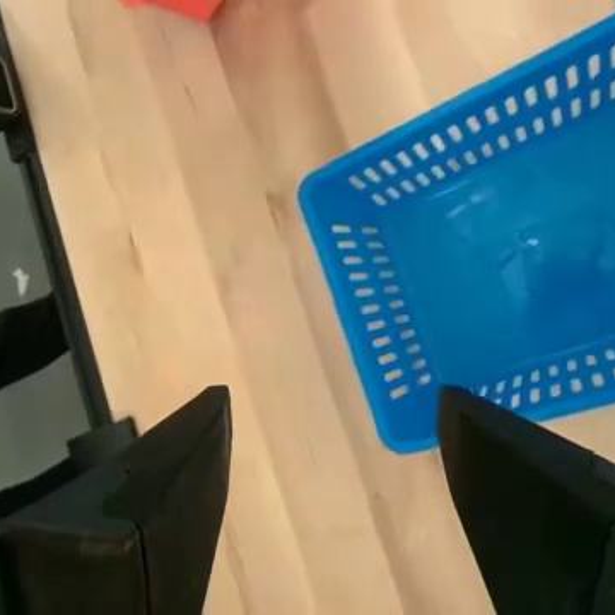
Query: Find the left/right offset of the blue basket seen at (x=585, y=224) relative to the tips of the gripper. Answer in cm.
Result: right by 11
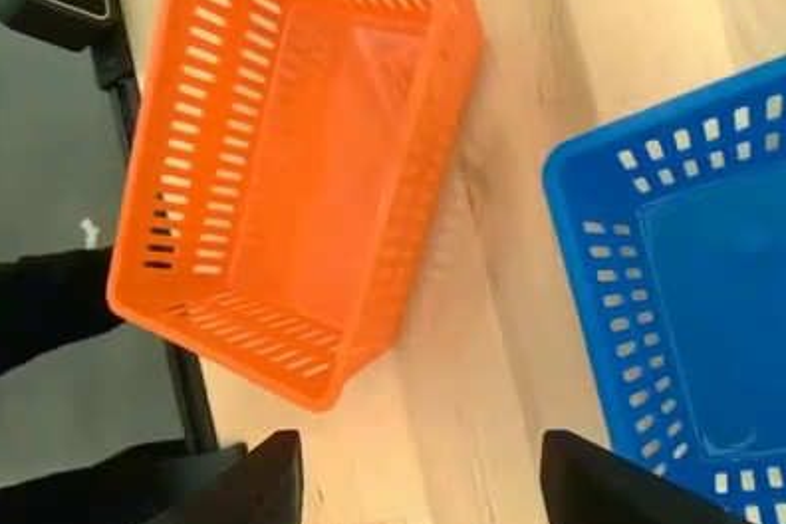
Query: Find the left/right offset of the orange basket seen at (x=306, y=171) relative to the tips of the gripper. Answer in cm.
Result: left by 4
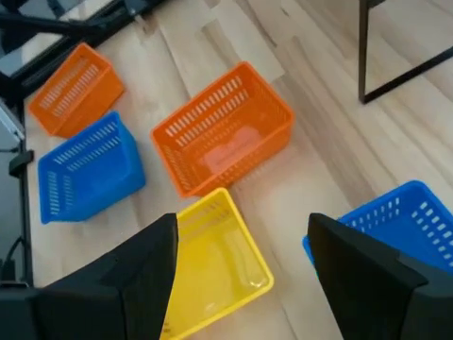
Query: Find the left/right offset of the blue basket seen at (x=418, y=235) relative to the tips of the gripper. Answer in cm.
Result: right by 18
